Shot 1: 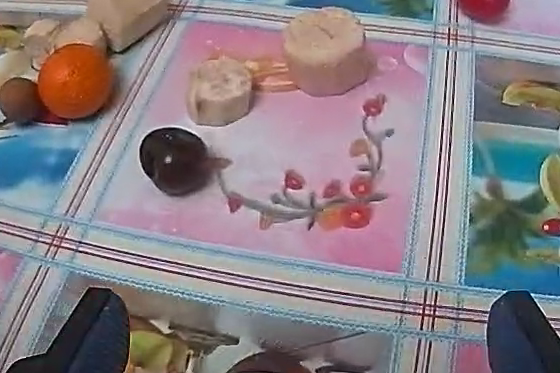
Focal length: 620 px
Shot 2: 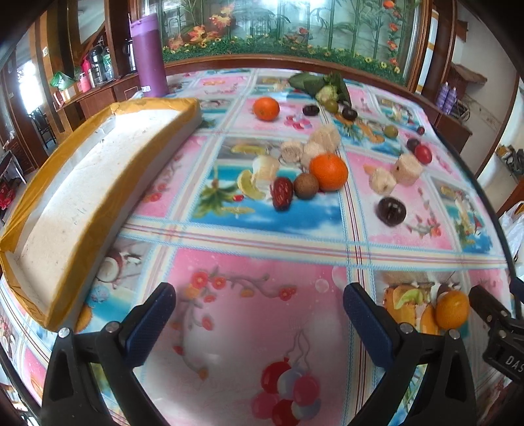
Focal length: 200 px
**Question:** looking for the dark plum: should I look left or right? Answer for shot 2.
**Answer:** right

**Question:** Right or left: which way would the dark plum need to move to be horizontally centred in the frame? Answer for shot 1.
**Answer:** right

